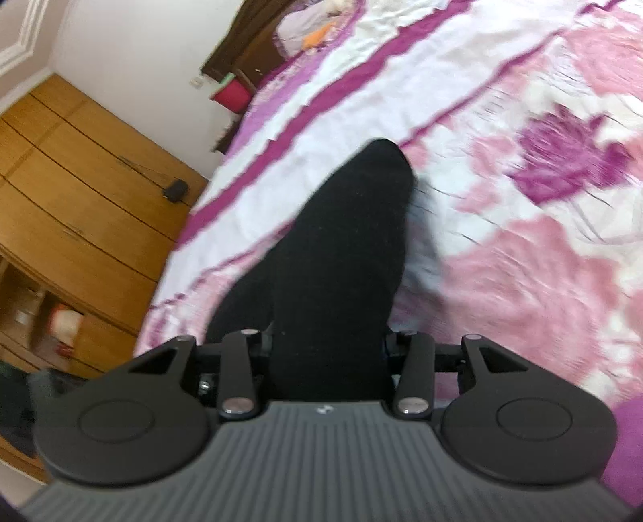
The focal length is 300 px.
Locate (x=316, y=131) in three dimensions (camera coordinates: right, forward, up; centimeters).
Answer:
(-1.5, 46.0, 19.0)

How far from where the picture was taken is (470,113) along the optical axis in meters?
0.230

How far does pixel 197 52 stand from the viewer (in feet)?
5.876

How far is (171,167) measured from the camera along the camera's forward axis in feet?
8.163

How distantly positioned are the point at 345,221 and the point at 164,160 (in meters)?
2.900

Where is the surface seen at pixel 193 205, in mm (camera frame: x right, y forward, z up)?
(-1202, 2520, 387)

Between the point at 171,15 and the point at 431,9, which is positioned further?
the point at 171,15

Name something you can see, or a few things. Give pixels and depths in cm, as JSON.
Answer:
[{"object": "bedspread", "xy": [543, 201], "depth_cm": 14.5}]

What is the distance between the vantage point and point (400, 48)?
1.344 ft

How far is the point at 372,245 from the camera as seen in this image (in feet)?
0.420

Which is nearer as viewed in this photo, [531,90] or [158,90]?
[531,90]

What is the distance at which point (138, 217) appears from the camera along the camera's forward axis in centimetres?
205.6

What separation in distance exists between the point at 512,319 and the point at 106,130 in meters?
3.054

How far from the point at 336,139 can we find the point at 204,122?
7.814ft

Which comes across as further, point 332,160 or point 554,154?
point 332,160

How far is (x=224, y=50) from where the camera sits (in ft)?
5.762

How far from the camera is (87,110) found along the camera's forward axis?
6.240 ft

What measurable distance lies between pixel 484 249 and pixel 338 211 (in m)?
0.097
